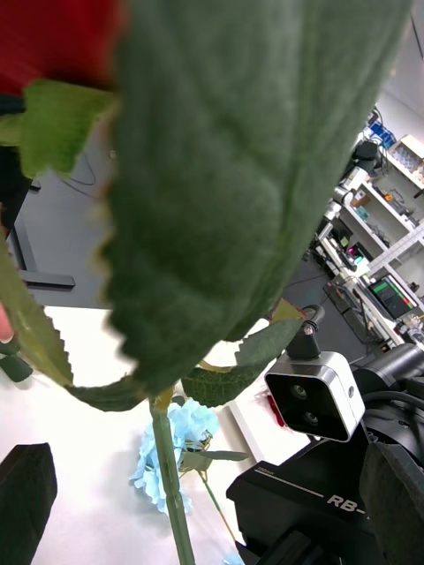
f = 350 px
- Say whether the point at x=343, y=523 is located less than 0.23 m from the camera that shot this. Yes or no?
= yes
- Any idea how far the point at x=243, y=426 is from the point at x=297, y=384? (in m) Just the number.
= 0.496
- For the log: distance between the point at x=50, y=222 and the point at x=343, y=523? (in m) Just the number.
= 2.054
